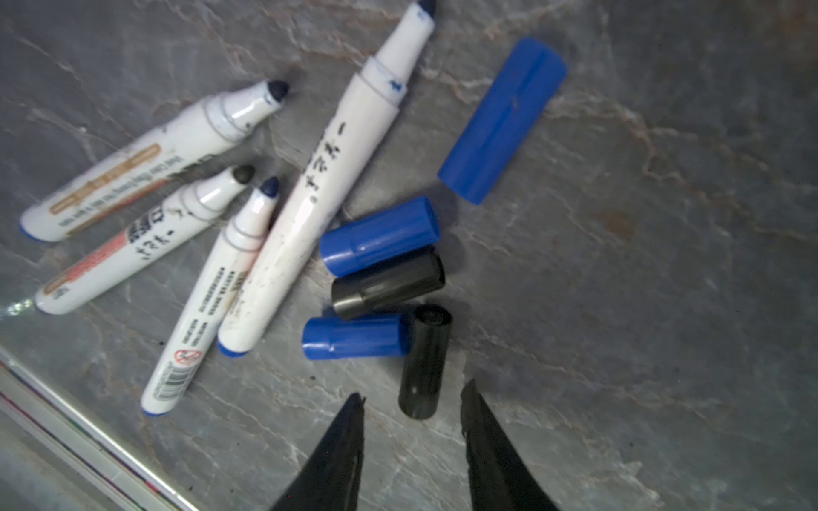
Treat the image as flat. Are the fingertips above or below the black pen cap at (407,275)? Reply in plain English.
The fingertips appear below the black pen cap at (407,275) in the image.
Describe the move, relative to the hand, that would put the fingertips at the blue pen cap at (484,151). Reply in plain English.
1.8 cm to the right, 7.5 cm up and 0.9 cm forward in the hand's frame.
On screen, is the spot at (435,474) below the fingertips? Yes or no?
Yes.
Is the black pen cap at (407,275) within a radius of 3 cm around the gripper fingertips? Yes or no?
no
